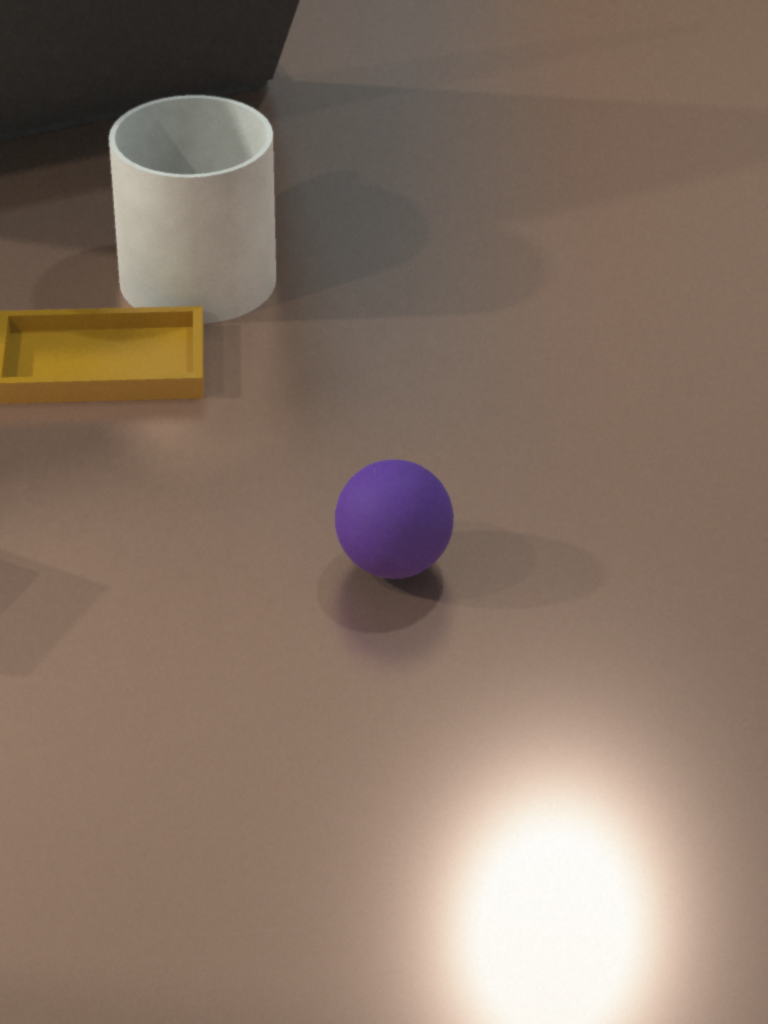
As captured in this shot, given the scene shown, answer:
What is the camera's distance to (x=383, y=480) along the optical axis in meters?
1.088

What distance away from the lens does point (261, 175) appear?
1.253 m

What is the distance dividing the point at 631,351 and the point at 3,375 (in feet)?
1.111

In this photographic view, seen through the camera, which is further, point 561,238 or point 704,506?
point 561,238

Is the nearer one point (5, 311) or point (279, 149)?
point (5, 311)

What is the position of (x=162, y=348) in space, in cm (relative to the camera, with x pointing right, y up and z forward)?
(-12.0, 8.9, 126.2)

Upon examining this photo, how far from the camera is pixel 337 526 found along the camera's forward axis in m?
1.102

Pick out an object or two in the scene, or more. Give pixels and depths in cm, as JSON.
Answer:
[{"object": "mug", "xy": [194, 215], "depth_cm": 124.2}]

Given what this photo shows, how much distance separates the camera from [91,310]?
1.271 meters

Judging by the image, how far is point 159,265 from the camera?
1.266 m

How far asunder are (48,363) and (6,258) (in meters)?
0.114

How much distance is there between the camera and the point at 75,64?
4.542 feet

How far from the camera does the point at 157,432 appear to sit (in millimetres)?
1208

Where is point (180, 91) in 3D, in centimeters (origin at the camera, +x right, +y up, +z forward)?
(-12.8, 26.4, 146.2)

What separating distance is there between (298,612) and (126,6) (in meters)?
0.431

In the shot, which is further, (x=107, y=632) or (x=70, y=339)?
(x=70, y=339)

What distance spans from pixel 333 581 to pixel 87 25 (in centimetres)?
41.7

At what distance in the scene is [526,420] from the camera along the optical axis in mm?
1220
